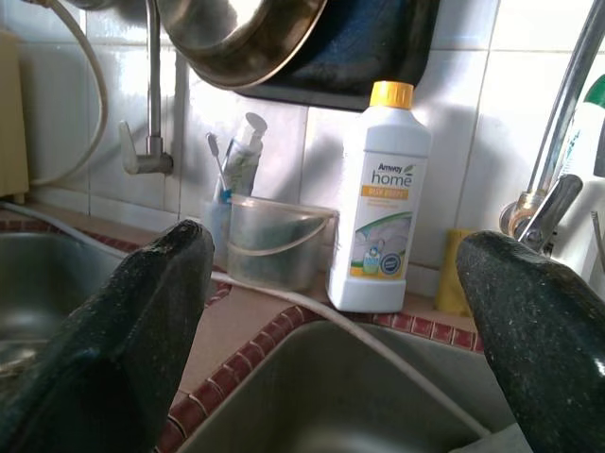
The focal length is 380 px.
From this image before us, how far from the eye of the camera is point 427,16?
0.38 metres

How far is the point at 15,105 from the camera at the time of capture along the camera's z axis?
619 mm

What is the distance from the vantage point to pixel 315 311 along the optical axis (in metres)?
0.39

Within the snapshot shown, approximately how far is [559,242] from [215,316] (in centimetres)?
31.3

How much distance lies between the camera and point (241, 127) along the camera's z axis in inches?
16.48

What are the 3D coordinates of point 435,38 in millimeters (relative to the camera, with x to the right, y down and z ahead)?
(144, -196, 406)

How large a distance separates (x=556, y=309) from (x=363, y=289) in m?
0.32

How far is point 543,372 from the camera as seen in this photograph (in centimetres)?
6.7

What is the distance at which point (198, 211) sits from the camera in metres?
0.56

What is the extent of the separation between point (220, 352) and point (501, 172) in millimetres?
332

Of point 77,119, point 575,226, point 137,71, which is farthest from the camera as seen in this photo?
point 77,119

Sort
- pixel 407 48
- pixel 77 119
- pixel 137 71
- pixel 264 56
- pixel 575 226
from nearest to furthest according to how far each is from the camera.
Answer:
pixel 575 226 < pixel 407 48 < pixel 264 56 < pixel 137 71 < pixel 77 119

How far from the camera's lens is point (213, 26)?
0.41 metres

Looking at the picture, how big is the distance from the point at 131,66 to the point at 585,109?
568 mm

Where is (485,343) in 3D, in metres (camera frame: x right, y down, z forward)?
(0.042, 0.028, 0.087)

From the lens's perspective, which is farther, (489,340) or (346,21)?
(346,21)

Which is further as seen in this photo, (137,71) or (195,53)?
(137,71)

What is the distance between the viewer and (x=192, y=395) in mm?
246

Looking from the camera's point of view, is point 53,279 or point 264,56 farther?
point 53,279

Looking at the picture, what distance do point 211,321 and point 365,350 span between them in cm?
15.5

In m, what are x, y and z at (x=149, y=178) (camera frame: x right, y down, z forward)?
(-0.233, -0.065, 0.586)

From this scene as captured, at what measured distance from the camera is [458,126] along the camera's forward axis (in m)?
0.41

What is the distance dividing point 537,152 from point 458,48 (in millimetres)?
136
